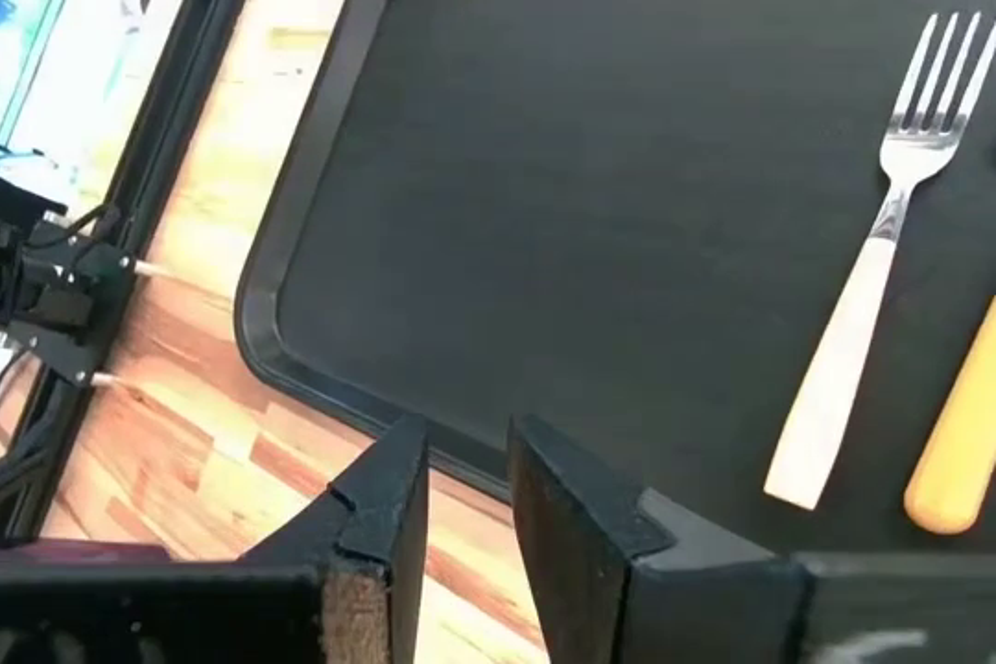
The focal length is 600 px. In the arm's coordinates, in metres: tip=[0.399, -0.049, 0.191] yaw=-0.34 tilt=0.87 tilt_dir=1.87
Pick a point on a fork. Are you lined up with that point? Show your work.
Fork: at (873, 240)
Spot straight below the gripper: (700, 484)
Error right in the picture ~ 0.079 m
Error up in the picture ~ 0.093 m
Picture right, in the arm's axes = (cos(yaw), sin(yaw)) = (cos(-0.34), sin(-0.34)) = (0.943, -0.333)
Picture up, in the arm's axes = (-sin(yaw), cos(yaw)) = (0.333, 0.943)
Move = error right * picture right + error up * picture up = 0.079 * (0.943, -0.333) + 0.093 * (0.333, 0.943) = (0.105, 0.061) m
New position = tip + move = (0.399, -0.049) + (0.105, 0.061) = (0.504, 0.012) m
Length of the move = sqrt(0.105**2 + 0.061**2) = 0.121 m
Lined up (within 0.02 m)? 0.121 >= 0.02, so no
